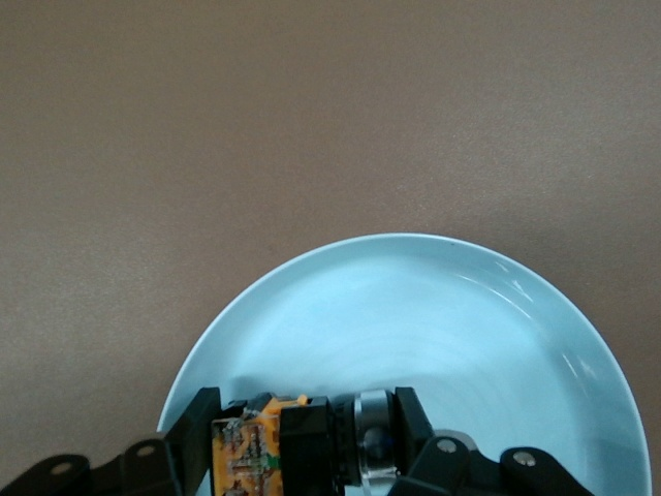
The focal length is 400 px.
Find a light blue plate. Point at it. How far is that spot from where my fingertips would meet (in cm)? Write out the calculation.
Where the fingertips would meet: at (308, 403), depth ~ 16.4 cm
Light blue plate: at (435, 314), depth ~ 16.7 cm
Forward = object depth - fingertip depth = 16.7 - 16.4 = 0.3 cm
Right of the fingertips ~ 5.3 cm
Down from the fingertips ~ -3.6 cm
Total distance = sqrt(forward**2 + right**2 + down**2) = sqrt(0.3**2 + 5.3**2 + (-3.6)**2) = 6.4 cm
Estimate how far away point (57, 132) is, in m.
0.17
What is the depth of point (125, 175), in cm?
17.0
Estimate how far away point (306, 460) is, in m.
0.13
